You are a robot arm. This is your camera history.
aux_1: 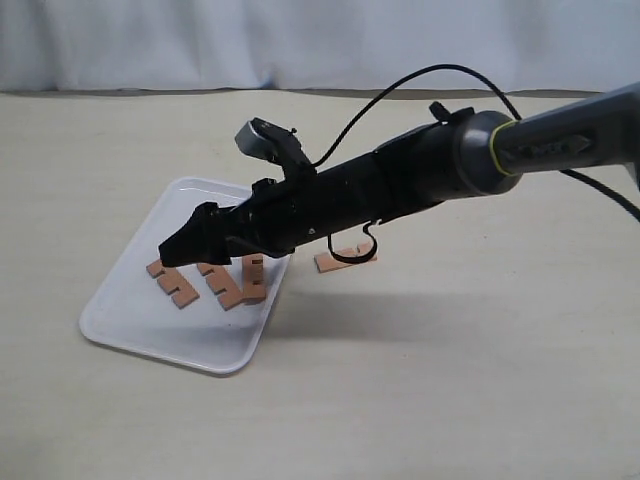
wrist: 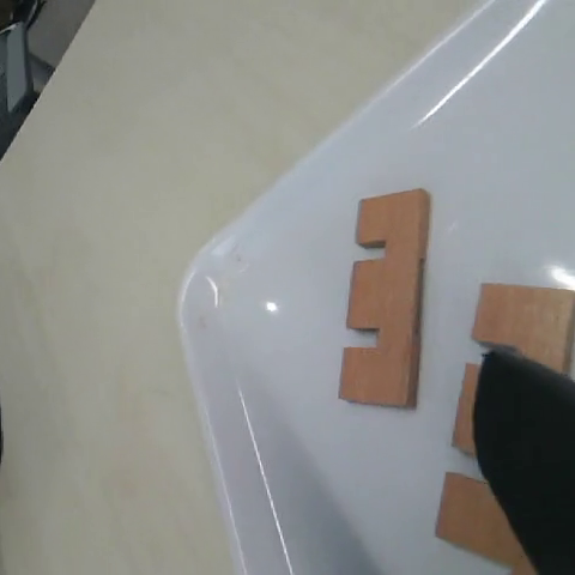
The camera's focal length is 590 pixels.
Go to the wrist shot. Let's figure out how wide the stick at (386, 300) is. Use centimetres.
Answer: roughly 2.5 cm
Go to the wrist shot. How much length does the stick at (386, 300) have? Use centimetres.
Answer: My estimate is 7.5 cm.
